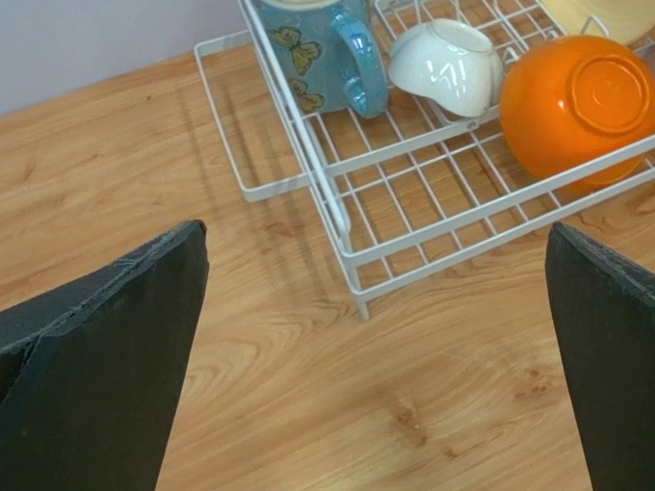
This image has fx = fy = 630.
> If the robot picked up the blue mug, which way would it have to carry it in the image to reach the upturned orange bowl near (x=578, y=107), down or up?
down
> Should the robot move its gripper left or right to get away from the blue mug?
right
> Compared with the tipped white bowl near (x=448, y=69), which side is the upturned orange bowl near (x=578, y=107) on in the image, left or right?
right
